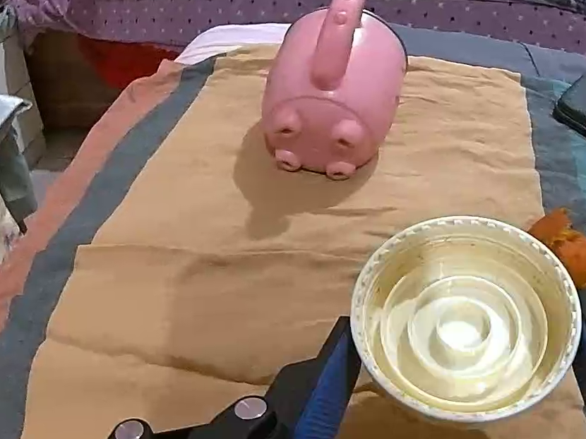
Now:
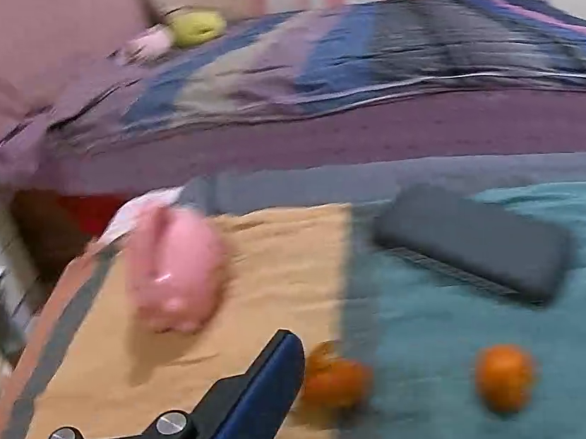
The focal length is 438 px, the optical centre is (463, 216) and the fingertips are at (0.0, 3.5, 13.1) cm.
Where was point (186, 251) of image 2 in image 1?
[370, 65]
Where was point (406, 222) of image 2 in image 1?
out of view
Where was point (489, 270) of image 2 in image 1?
out of view
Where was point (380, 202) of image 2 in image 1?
[553, 81]
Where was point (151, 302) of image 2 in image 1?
[312, 121]
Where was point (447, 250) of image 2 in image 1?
out of view
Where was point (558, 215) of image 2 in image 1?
out of view
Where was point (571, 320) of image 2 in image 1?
out of view
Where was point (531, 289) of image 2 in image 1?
out of view
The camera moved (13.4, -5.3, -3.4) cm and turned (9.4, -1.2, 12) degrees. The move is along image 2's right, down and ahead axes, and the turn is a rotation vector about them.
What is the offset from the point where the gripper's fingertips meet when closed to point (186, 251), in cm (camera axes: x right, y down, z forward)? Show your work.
Match in image 1: (370, 65)
Lens distortion: too large to triangulate
Depth by eye ≈ 24.8 cm
Right of the camera ≈ -18.4 cm
Down from the camera ≈ 2.3 cm
Offset = (right, down, depth) - fingertips = (-18.4, 2.3, 24.8) - (0.0, 3.5, 13.1) = (-18.4, -1.2, 11.7) cm
Between the fingers? no
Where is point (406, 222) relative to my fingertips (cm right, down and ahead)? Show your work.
Match in image 1: out of view, so can't triangulate
Depth by eye ≈ 34.2 cm
Right of the camera = (x - centre x) · depth / focal length = (406 - 463) · 34.2 / 438 = -4.5 cm
Down from the camera = (y - centre y) · depth / focal length = (222 - 216) · 34.2 / 438 = 0.5 cm
Offset = (right, down, depth) - fingertips = (-4.5, 0.5, 34.2) - (0.0, 3.5, 13.1) = (-4.5, -3.0, 21.1) cm
Between the fingers? no
